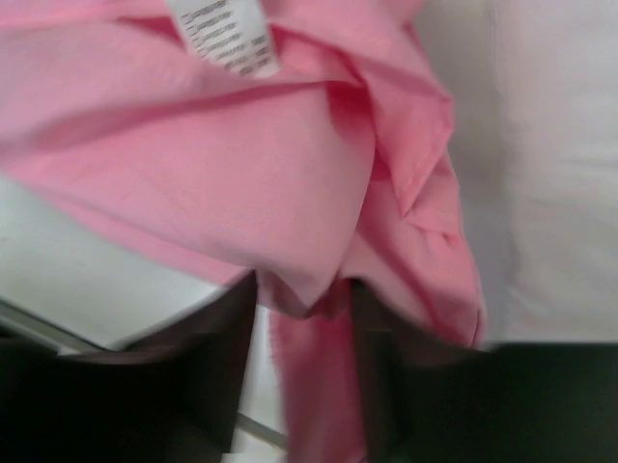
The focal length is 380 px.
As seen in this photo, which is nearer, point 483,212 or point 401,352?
point 401,352

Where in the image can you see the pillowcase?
[290, 193]

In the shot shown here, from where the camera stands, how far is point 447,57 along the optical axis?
31.1 cm

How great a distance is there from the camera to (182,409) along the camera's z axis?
60 millimetres

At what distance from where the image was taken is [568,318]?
305 millimetres

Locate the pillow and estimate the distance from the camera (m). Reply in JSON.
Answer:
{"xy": [560, 174], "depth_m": 0.297}

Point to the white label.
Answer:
[222,34]

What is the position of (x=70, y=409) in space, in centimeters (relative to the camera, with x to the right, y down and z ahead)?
(-2.6, 1.9, 3.9)

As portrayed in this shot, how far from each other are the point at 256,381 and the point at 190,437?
339mm

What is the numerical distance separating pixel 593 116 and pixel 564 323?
0.542ft

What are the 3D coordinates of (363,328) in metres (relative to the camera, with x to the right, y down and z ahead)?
(0.011, 0.023, 0.089)

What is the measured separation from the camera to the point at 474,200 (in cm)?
31.5

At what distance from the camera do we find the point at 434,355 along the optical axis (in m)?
0.069

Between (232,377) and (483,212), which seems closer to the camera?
(232,377)

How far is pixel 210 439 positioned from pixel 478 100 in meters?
0.315

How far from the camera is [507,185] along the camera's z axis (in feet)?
1.010

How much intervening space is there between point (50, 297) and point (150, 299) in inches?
5.60

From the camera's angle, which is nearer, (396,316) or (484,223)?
(396,316)

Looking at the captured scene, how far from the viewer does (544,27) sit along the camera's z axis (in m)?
0.291

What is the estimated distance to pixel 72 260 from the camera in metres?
0.433
